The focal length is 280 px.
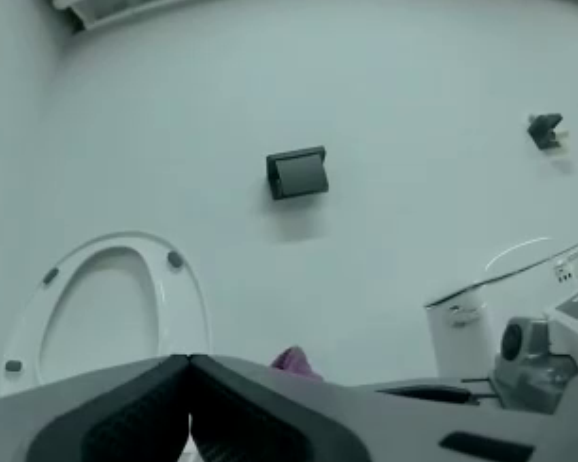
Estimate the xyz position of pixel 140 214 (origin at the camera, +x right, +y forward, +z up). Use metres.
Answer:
(-0.487, 0.856, 0.055)

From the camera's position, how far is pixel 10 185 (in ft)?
2.51

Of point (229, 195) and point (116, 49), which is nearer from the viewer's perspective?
point (229, 195)

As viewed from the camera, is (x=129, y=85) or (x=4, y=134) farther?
(x=129, y=85)

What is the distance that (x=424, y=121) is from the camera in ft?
3.55

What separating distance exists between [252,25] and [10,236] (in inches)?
61.92

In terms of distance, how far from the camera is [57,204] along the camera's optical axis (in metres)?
0.84

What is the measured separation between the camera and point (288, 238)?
2.829ft

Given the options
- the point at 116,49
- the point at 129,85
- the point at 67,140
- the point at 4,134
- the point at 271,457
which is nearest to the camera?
the point at 271,457

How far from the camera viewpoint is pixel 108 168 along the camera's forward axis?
0.92 meters

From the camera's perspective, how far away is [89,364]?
14.24 inches

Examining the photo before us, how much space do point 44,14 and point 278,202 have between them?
73.66 inches

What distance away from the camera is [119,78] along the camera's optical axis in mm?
1142

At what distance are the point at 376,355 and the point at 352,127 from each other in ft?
2.46

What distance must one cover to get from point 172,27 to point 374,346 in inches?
71.58

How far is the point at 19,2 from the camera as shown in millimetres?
787

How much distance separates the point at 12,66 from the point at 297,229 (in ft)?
4.86

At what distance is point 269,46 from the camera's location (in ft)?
4.07

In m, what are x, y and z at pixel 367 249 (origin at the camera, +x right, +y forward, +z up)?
(0.229, 0.870, -0.055)

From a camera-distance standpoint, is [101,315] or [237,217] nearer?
[101,315]

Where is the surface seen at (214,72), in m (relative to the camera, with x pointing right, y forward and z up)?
(-0.297, 1.149, 0.720)

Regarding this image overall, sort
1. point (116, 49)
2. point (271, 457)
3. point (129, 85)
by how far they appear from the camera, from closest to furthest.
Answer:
point (271, 457), point (129, 85), point (116, 49)

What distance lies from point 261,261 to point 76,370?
1.841ft
